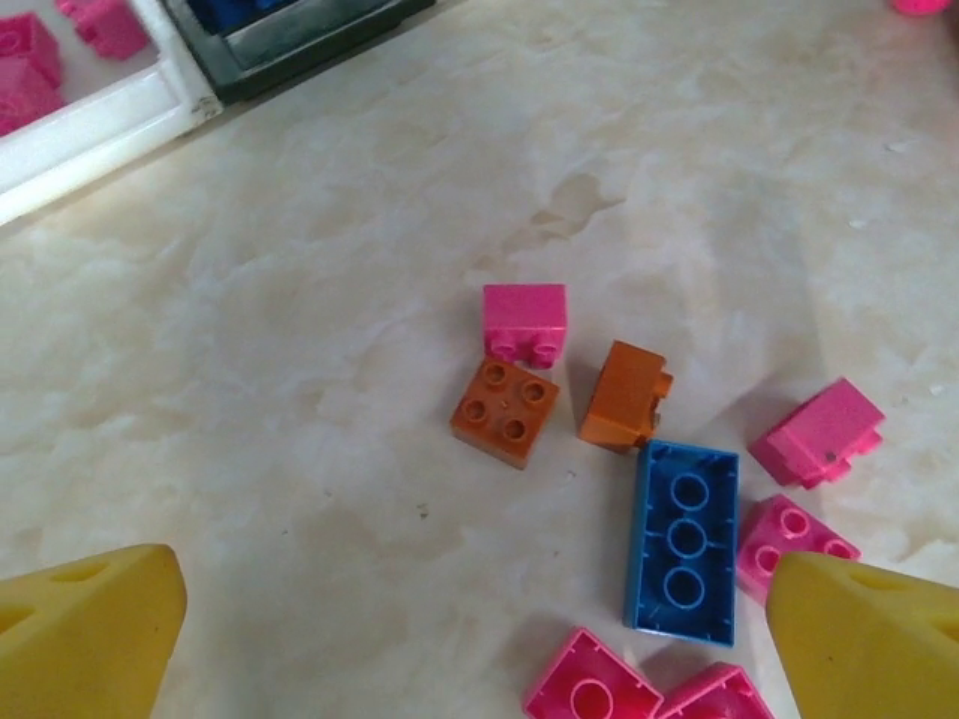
If a robot asked for the leftmost of the blue brick near <681, 580> and the pink brick near <525, 315> picked the blue brick near <681, 580>, did it make a mistake?
Yes.
If the arm must grab whichever item is horizontally nearer the right edge of the image, which does it take, the pink toy near <806, 450> or the pink brick near <525, 315>?
The pink toy.
Dragging the blue brick near <681, 580> to the right in the image: away from the centre or toward the centre?
Away from the centre.
Turning the camera which way, right or left, would succeed in moving the pink toy near <806, 450> toward the centre of the frame?
Right.
